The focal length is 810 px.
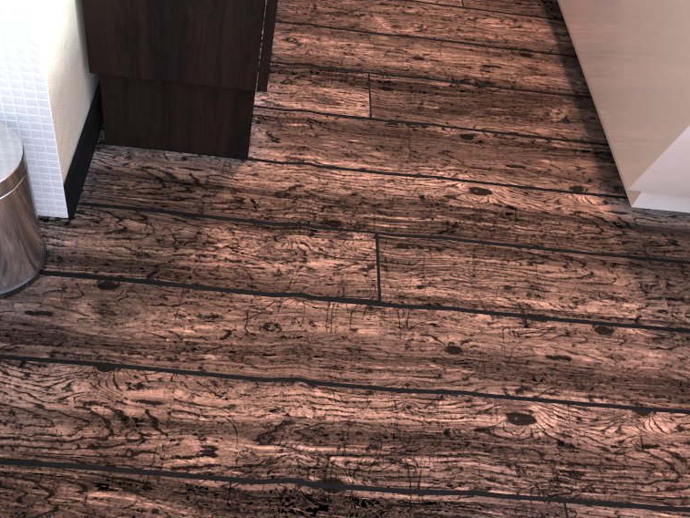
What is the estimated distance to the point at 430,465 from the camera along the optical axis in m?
1.39

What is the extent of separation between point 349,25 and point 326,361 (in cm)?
119

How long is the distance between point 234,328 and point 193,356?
99 mm

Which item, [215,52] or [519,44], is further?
[519,44]

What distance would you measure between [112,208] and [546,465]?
3.26ft

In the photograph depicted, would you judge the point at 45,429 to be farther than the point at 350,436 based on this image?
No

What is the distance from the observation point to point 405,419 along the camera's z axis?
1446mm

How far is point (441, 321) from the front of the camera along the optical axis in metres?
1.61

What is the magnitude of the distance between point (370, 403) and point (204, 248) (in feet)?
1.55

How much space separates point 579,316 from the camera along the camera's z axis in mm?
1678

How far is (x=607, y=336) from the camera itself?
165cm

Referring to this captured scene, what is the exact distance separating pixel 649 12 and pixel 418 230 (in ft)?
2.24

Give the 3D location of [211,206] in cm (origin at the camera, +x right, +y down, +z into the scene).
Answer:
(-29, -11, 173)

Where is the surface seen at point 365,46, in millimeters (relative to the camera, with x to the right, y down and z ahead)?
(55, -593, 2265)

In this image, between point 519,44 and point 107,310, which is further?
point 519,44

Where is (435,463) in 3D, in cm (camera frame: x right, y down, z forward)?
(16, 35, 140)

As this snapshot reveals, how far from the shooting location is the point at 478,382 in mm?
1524

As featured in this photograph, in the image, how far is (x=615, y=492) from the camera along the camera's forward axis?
1.42m

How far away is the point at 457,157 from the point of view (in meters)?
1.98

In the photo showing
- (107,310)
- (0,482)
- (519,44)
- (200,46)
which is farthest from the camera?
(519,44)

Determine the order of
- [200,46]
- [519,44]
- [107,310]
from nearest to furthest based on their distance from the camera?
[107,310] < [200,46] < [519,44]

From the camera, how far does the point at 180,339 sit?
1.48m

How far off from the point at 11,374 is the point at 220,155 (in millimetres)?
708
